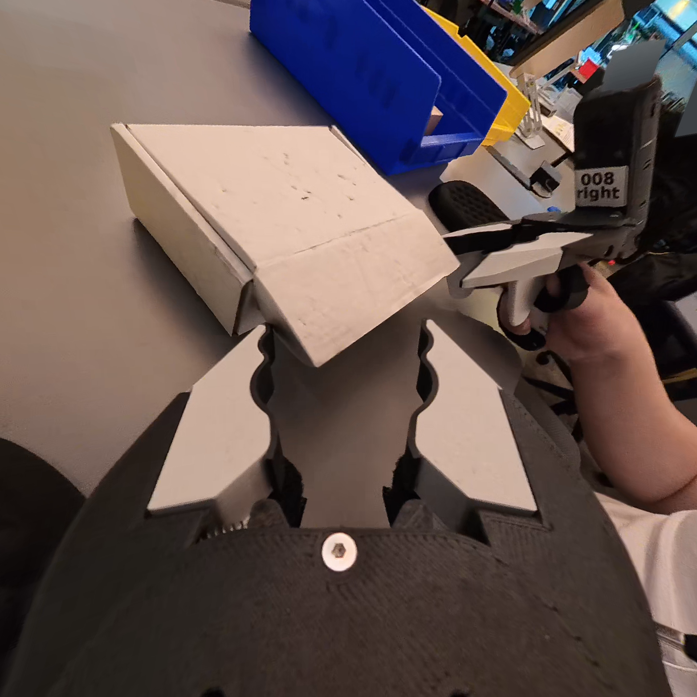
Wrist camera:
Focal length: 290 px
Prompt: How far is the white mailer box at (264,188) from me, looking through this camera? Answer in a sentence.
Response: I'd say 15.8 cm.

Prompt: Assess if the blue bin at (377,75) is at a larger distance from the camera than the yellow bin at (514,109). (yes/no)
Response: No.

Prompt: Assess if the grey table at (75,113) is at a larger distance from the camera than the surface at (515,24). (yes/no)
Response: No.

